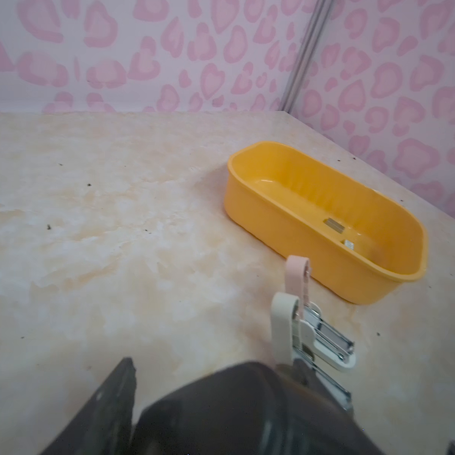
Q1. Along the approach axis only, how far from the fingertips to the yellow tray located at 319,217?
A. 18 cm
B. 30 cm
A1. B

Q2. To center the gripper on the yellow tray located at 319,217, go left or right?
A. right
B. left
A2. A

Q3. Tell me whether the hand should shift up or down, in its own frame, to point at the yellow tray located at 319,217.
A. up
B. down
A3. B

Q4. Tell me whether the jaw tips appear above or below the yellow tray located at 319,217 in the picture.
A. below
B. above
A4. A

